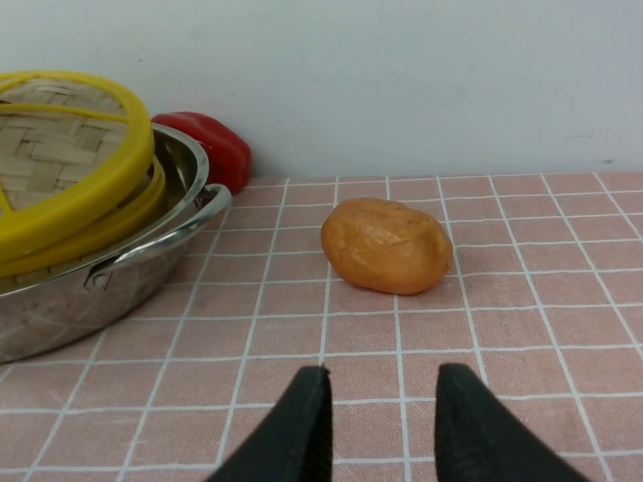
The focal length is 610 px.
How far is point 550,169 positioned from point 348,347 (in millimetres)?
291

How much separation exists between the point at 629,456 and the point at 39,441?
283 mm

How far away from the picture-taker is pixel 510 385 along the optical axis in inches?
12.29

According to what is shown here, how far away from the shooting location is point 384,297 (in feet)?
1.26

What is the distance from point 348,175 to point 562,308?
0.25 m

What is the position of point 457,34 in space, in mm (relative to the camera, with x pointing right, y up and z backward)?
(107, 162, -475)

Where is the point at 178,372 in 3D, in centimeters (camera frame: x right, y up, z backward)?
(-7.9, -7.3, -34.1)

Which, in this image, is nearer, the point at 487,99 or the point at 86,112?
the point at 86,112

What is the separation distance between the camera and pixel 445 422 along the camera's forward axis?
0.340 feet

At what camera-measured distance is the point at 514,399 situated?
30.5cm

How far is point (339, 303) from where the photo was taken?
1.257ft

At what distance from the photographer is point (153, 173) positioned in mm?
410

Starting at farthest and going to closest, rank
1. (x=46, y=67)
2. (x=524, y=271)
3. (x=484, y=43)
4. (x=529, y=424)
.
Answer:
(x=46, y=67) > (x=484, y=43) > (x=524, y=271) > (x=529, y=424)

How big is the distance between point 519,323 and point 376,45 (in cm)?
25.5

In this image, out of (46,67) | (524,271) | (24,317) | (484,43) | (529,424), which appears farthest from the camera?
(46,67)

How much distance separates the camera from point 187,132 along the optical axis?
49.6 centimetres

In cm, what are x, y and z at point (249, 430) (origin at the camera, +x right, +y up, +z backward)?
(-3.5, -9.3, -30.1)

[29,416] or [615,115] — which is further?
[615,115]

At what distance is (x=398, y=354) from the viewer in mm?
338

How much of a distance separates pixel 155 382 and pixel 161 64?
11.34 inches

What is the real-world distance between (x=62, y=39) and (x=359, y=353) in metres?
0.36

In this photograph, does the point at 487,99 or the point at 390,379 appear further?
the point at 487,99

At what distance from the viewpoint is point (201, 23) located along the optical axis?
49.3 centimetres
